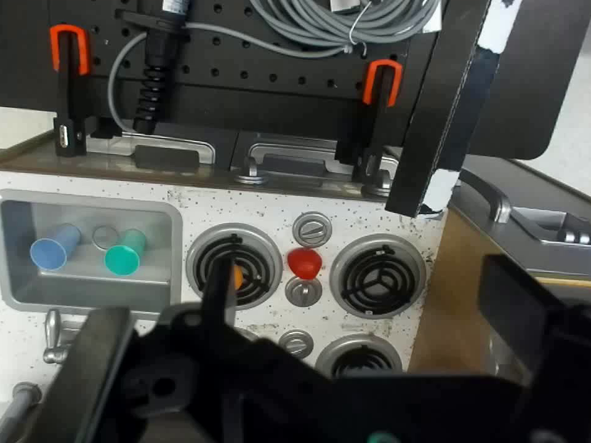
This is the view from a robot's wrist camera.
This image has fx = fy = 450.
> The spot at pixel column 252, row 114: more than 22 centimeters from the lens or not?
yes
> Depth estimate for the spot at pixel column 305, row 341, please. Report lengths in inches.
It's roughly 27.2 inches from the lens.
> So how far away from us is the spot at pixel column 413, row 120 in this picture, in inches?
Roughly 17.2 inches.
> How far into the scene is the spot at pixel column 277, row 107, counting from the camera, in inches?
I'd say 16.9 inches.
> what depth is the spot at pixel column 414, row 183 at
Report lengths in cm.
Close to 44.7 centimeters.
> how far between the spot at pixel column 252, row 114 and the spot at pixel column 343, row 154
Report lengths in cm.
It's about 10.4 centimeters.
